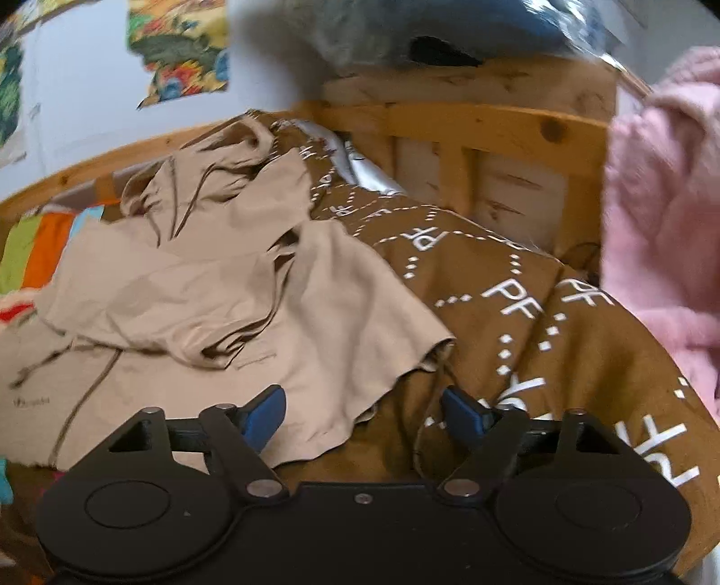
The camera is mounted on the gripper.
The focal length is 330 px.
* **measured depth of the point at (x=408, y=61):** 14 inches
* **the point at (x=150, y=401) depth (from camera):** 9 inches
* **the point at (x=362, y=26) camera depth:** 14 inches
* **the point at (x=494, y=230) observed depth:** 15 inches
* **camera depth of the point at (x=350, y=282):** 9 inches
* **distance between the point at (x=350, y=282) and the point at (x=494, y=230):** 10 inches
